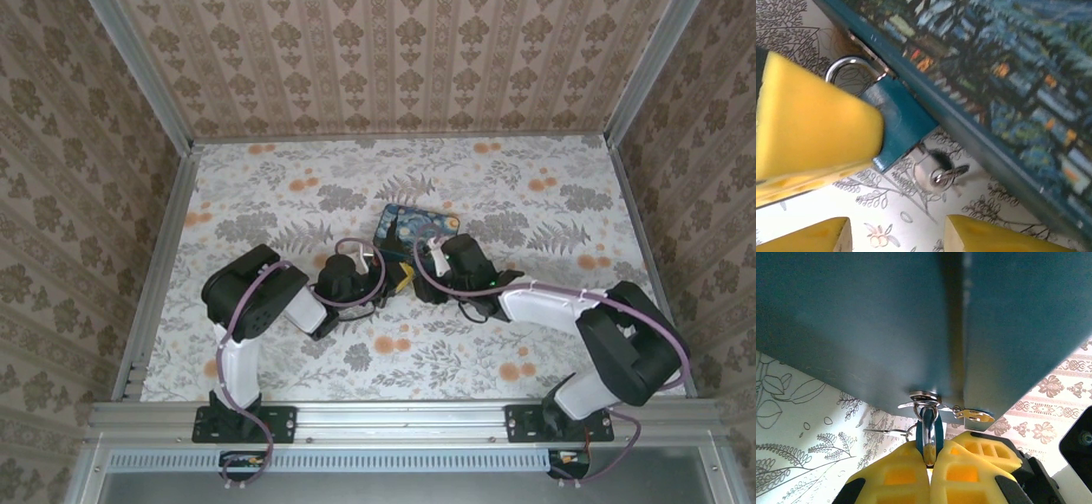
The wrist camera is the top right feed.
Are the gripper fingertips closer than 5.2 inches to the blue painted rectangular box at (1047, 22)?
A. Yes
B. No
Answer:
A
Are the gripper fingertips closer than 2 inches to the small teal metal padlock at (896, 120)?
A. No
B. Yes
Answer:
B
